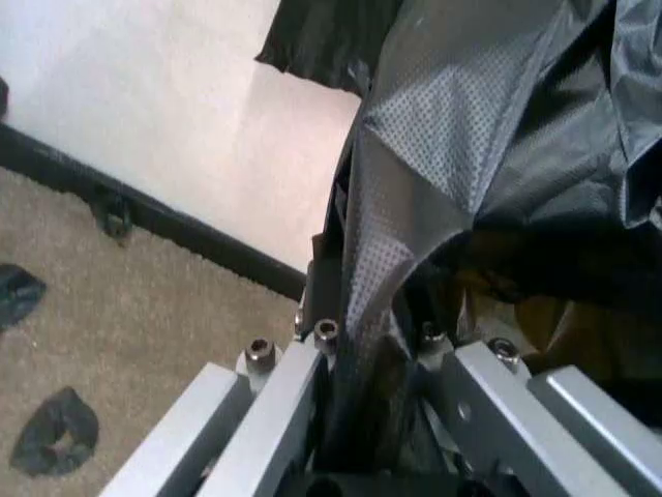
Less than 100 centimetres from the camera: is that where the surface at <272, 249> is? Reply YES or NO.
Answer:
YES
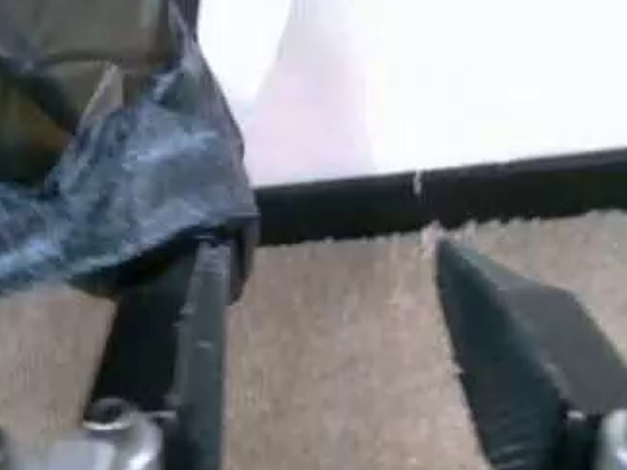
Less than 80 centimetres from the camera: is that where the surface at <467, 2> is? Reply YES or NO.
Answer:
YES
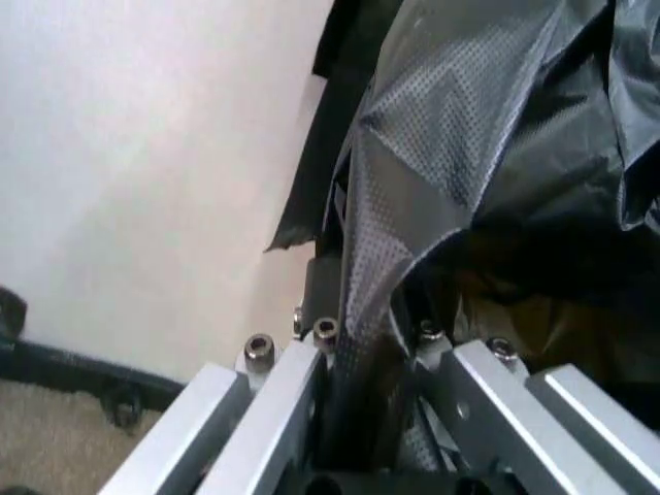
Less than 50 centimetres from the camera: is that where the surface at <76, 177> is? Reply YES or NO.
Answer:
YES
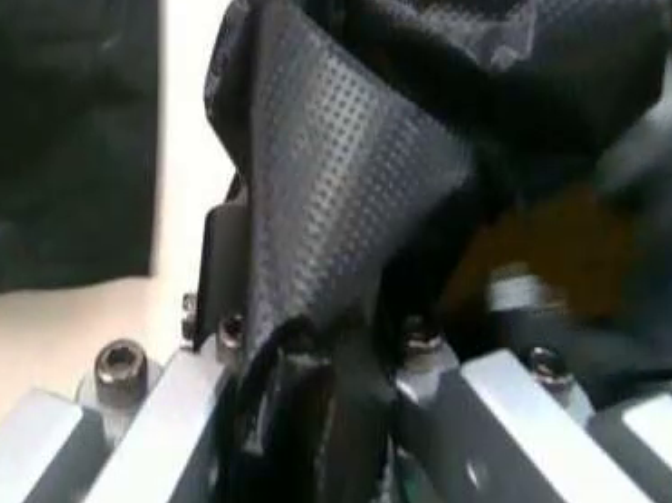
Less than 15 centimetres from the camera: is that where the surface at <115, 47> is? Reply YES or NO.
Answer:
NO
